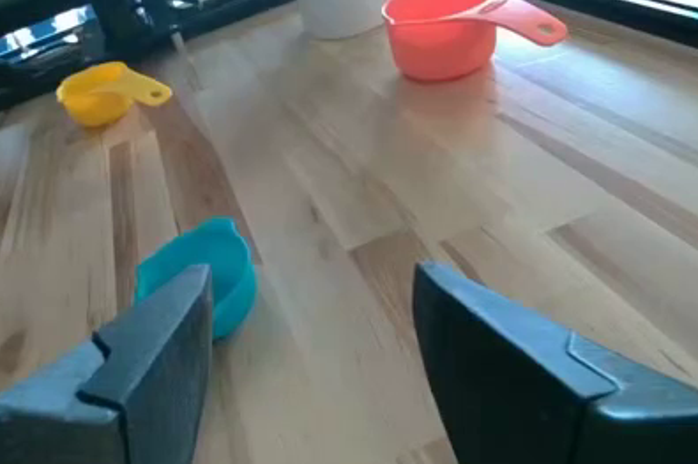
[request] If you cut the photo vertically between the blue cup located at <212, 246> and the red measuring cup located at <453, 36>, would the red measuring cup located at <453, 36> be on the left-hand piece?
[reply] no
[request] Which way should the blue cup located at <212, 246> slide to get farther from the centre of the photo, left or right?
[reply] left
[request] From the camera's view, to sweep the red measuring cup located at <453, 36> away from the gripper, do you sweep to the right?
[reply] yes
